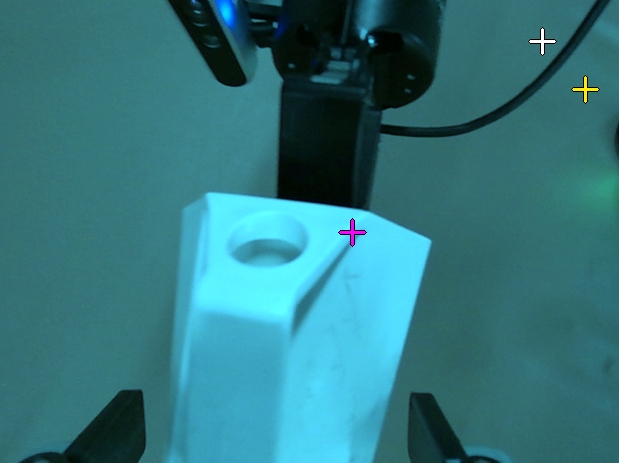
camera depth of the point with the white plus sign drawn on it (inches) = 29.2
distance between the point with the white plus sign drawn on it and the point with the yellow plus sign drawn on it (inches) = 4.2
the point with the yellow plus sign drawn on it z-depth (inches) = 29.2
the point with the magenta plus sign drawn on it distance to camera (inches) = 5.8
